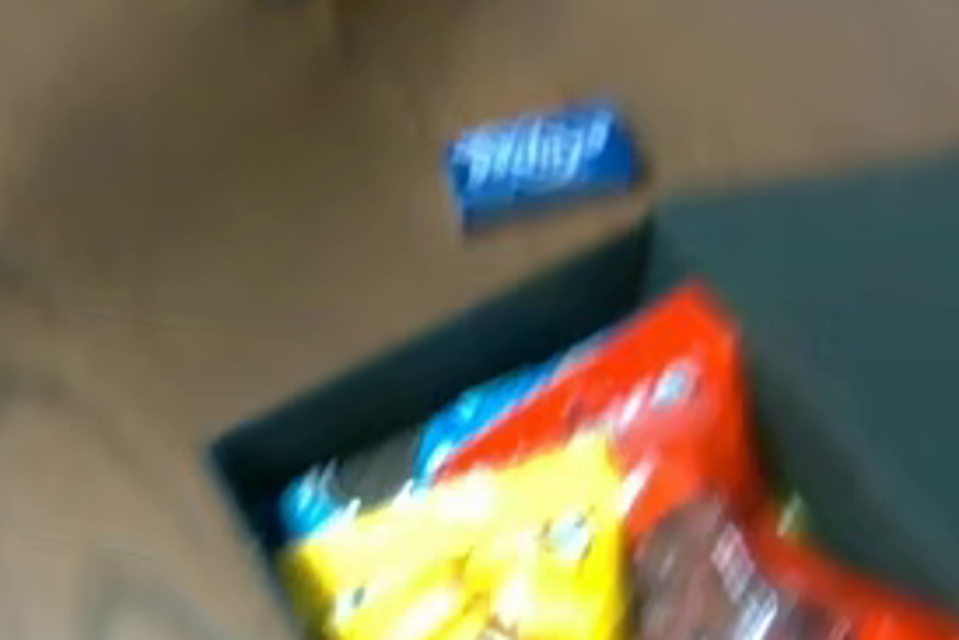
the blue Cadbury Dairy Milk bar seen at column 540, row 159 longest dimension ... 0.078 metres.
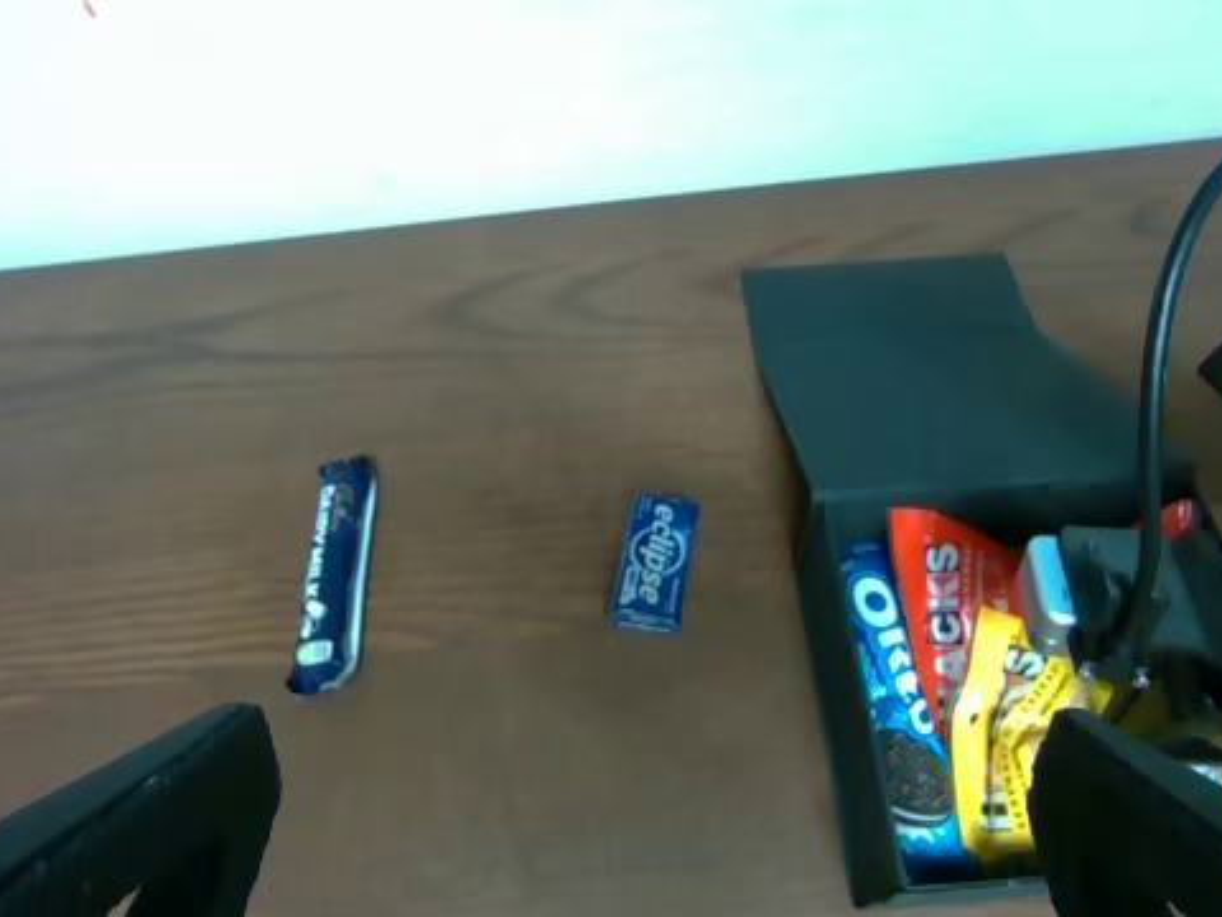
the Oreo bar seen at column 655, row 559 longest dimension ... 0.080 metres.
